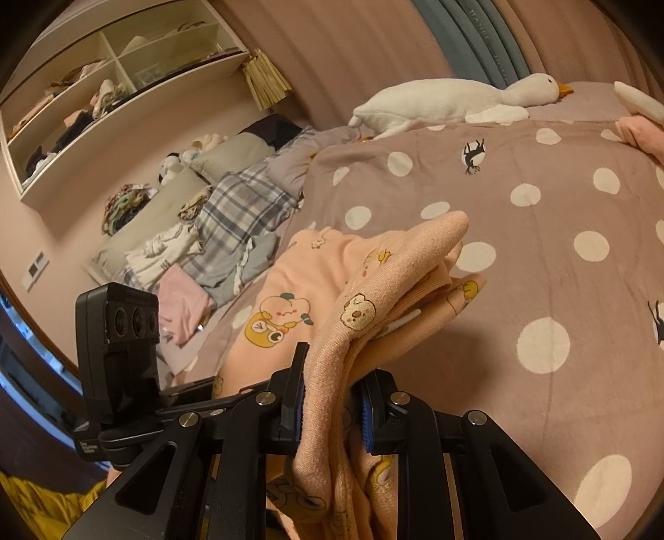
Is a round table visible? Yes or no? No.
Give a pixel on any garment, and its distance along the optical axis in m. <374, 299>, 0.081 m
